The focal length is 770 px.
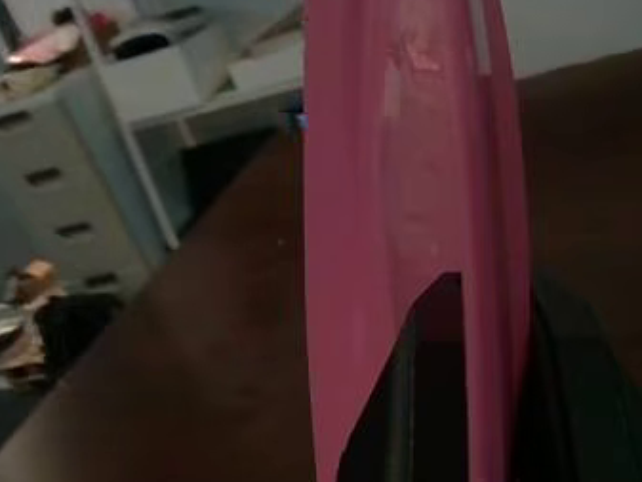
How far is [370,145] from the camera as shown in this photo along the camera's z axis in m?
0.181

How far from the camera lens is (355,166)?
0.628 feet

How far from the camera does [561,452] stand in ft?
0.227

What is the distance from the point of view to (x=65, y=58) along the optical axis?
1625mm

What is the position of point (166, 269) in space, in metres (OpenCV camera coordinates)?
(-0.140, 0.024, 0.732)

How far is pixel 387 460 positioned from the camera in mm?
71

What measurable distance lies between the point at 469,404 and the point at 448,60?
32 millimetres

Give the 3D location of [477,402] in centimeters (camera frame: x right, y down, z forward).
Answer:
(1.4, 1.5, 7.1)

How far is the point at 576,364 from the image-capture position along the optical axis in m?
0.078

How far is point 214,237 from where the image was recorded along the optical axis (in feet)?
2.485

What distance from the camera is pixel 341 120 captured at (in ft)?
0.636

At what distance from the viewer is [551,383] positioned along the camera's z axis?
0.076 metres

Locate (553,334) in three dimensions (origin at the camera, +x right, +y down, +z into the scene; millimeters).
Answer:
(25, 10, 82)
